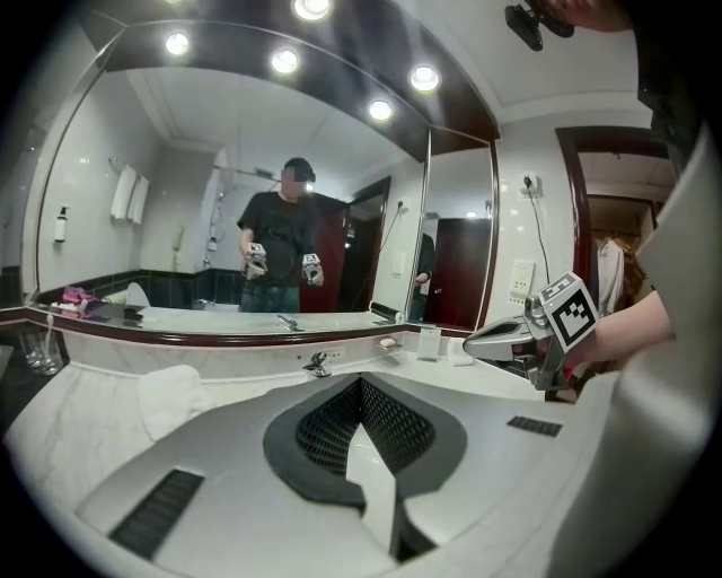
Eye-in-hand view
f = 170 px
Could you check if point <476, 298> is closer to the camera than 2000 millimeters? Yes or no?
yes
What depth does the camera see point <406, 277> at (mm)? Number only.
1099
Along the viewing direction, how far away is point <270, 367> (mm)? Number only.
423
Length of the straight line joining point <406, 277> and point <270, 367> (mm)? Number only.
934
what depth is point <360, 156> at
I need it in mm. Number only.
1454
